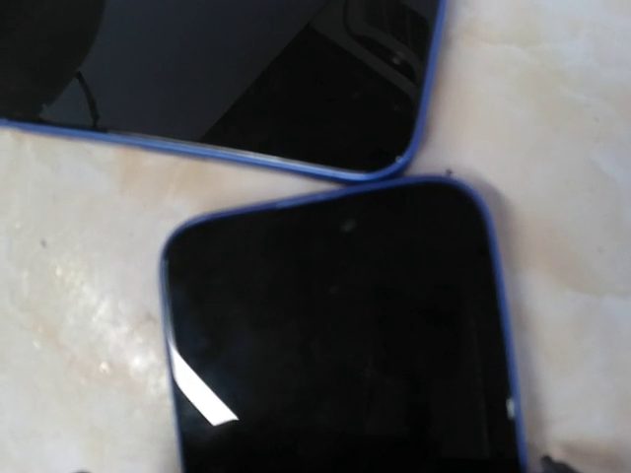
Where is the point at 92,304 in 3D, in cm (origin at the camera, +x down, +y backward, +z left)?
(1.7, -11.9, 5.4)

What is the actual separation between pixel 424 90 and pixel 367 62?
0.014 metres

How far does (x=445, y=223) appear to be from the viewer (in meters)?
0.095

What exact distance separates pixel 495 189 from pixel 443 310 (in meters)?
0.030

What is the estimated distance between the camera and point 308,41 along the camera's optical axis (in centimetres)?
10.7

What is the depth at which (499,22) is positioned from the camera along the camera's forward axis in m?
0.108

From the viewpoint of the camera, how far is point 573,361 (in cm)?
9.5

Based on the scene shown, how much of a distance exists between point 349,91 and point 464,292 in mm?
47

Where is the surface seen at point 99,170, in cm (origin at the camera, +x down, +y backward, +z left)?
(-1.7, -12.4, 5.5)

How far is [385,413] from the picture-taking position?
0.308 feet

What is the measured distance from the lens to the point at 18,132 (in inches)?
5.20

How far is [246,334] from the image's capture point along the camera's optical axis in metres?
0.101

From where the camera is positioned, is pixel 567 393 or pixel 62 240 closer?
pixel 567 393

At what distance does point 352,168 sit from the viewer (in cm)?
10.0

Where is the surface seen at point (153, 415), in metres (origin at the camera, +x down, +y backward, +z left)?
(0.042, -0.111, 0.037)

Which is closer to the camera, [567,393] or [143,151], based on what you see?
[567,393]

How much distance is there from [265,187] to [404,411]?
57 millimetres

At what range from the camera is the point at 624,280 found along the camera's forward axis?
95 millimetres

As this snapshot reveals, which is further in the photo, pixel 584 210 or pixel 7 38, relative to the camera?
pixel 7 38

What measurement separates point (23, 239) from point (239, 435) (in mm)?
80

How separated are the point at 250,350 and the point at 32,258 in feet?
0.228
